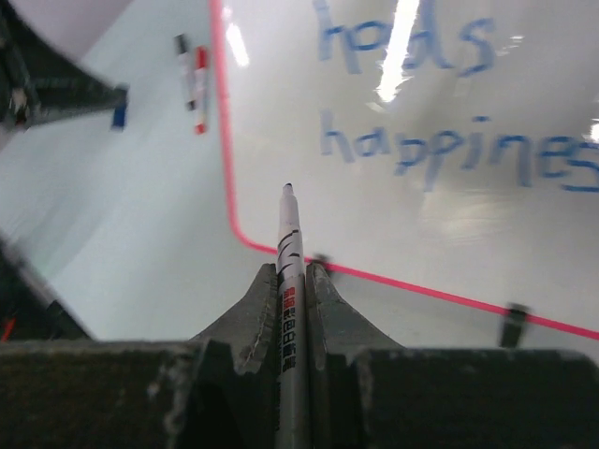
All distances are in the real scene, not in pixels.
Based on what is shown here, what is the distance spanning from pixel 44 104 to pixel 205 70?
251 mm

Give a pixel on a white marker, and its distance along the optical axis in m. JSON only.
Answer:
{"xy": [289, 228], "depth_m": 0.145}

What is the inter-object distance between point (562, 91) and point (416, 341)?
0.659ft

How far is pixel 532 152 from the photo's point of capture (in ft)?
0.79

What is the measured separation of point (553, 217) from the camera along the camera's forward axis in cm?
24.8

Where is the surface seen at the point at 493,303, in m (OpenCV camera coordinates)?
(0.139, 0.057, 0.288)

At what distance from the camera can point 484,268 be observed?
0.28 metres

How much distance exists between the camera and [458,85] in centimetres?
24.4

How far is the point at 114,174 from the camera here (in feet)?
1.66

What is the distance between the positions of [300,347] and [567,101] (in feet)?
0.75

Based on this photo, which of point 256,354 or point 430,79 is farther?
point 430,79

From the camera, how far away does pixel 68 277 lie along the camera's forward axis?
1.513ft

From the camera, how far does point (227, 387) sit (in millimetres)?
34

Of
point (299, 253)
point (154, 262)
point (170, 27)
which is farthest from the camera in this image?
point (170, 27)

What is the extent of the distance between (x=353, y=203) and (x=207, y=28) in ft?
1.33

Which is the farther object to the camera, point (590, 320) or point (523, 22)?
point (590, 320)

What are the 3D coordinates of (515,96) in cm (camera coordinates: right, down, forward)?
(12.5, -7.4, 23.2)

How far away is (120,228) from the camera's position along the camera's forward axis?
46.6cm
